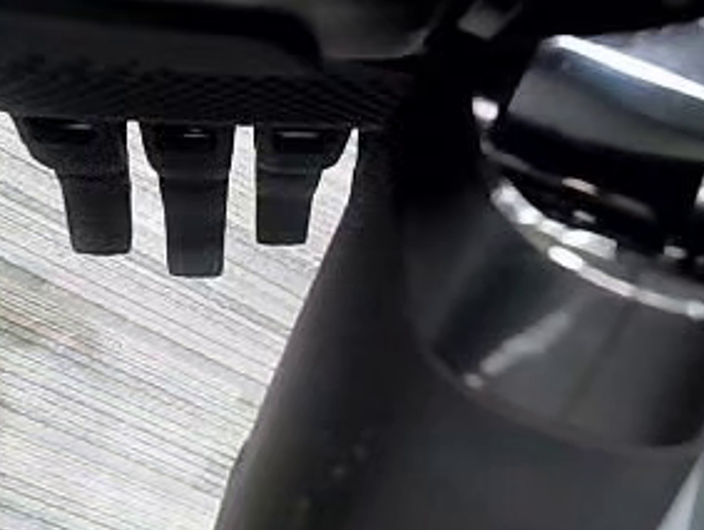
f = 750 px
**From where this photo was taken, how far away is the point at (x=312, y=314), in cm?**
Around 9.6 cm.

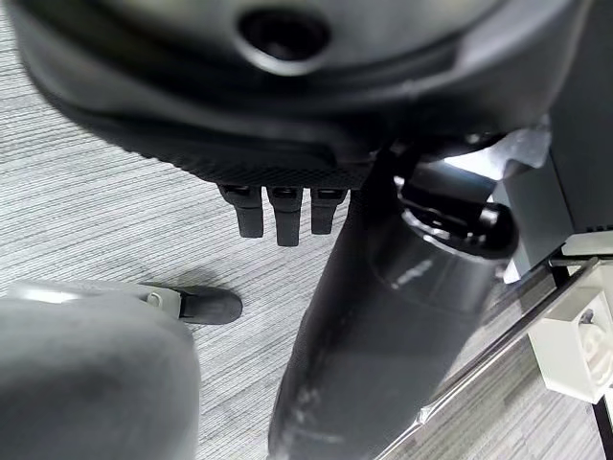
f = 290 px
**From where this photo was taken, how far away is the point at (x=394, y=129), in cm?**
Around 6.0 cm.

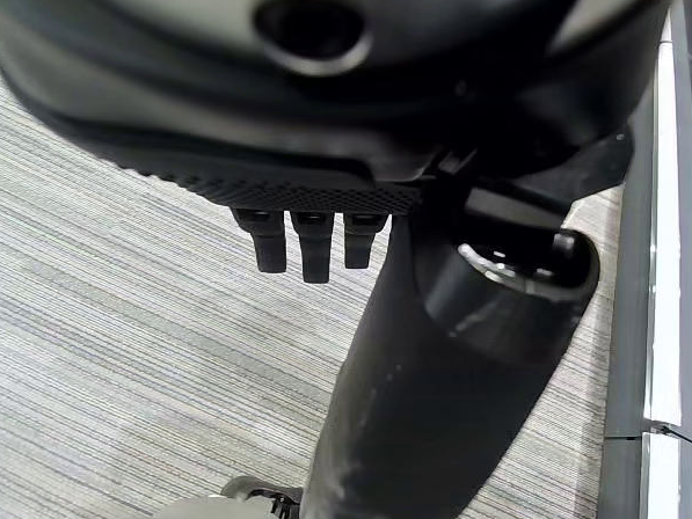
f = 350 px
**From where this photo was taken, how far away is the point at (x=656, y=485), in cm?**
Around 46.2 cm.

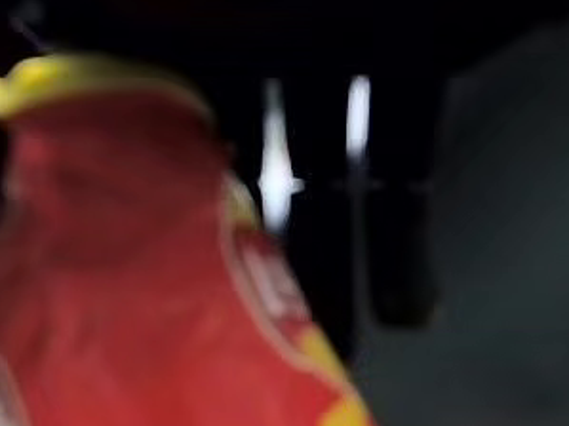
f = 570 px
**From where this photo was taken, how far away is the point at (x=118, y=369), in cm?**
Around 7.8 cm.

